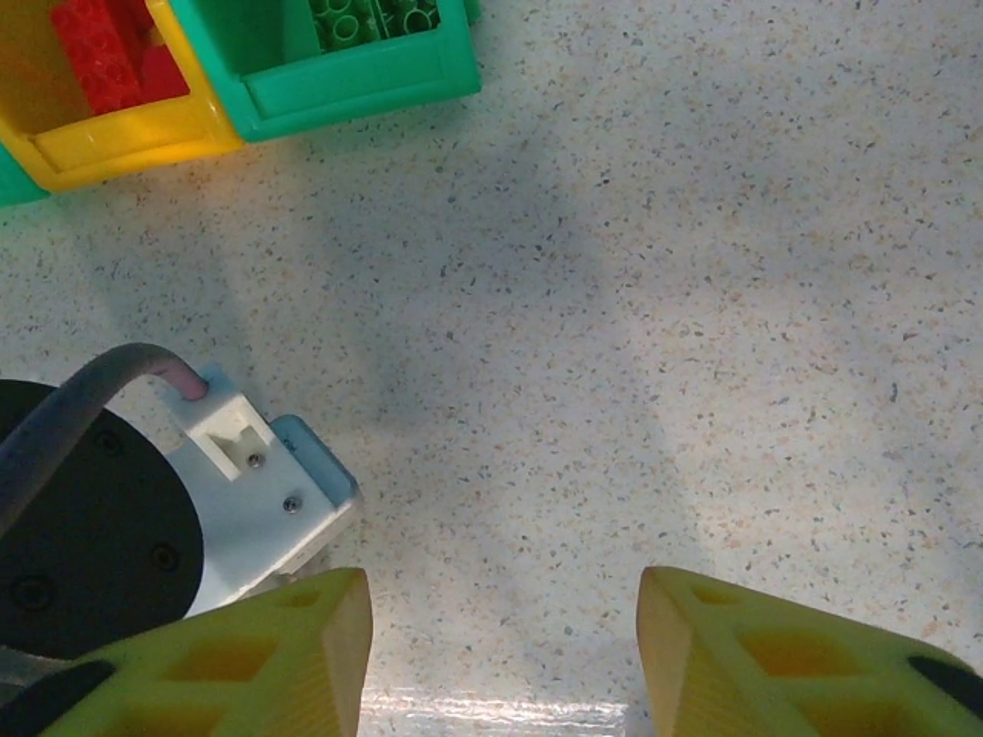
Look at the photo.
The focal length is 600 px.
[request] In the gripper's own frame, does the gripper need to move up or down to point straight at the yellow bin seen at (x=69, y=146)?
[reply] The gripper should go up.
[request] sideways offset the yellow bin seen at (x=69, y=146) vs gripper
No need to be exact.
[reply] 0.22m to the left or so.
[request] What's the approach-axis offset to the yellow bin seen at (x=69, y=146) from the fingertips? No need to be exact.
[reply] The yellow bin seen at (x=69, y=146): 0.25m.
